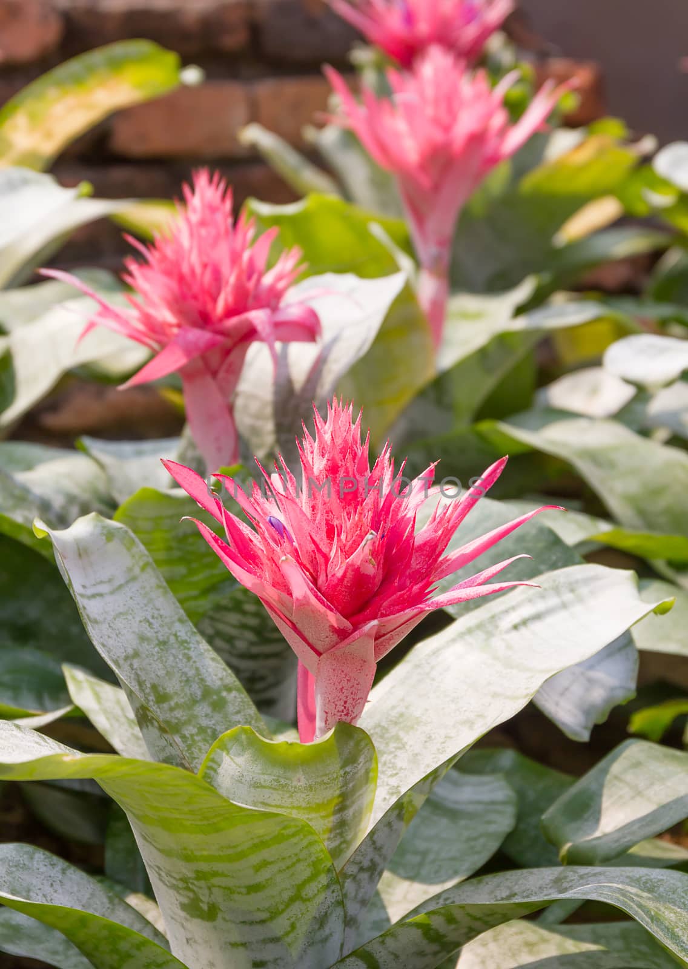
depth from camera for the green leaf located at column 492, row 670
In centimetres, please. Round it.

78

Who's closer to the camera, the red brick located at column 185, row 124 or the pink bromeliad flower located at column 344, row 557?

pink bromeliad flower

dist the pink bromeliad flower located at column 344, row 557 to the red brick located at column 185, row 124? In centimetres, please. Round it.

117

